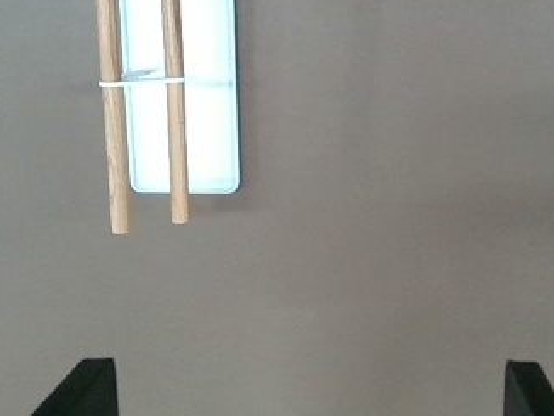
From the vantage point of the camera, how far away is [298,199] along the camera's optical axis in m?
0.652

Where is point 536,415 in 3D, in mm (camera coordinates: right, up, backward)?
(49, -39, -124)

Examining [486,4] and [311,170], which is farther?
[311,170]

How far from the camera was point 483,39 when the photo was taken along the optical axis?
587 millimetres

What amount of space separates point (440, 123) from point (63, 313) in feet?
1.413

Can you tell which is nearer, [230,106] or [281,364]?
[230,106]

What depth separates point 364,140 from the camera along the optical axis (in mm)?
627

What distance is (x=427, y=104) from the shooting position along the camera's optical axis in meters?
0.610

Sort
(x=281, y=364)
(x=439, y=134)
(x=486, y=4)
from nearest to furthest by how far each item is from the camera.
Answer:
(x=486, y=4), (x=439, y=134), (x=281, y=364)

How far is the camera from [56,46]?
2.113 feet

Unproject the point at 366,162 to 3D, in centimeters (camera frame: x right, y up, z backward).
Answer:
(8.7, 4.5, -63.3)

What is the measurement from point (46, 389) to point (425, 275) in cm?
41.7

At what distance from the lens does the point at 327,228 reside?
655mm

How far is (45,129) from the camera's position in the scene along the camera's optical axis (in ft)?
2.189

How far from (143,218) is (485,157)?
0.342 metres

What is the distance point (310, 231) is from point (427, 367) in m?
0.187

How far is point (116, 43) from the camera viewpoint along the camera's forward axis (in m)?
0.501

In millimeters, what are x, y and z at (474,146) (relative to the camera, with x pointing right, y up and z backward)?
(190, 59, -614)

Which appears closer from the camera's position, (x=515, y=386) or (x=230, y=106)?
(x=515, y=386)

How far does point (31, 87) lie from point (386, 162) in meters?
0.351

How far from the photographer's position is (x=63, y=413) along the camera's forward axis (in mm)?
134

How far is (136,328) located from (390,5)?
1.357 ft

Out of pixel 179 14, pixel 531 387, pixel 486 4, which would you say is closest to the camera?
pixel 531 387
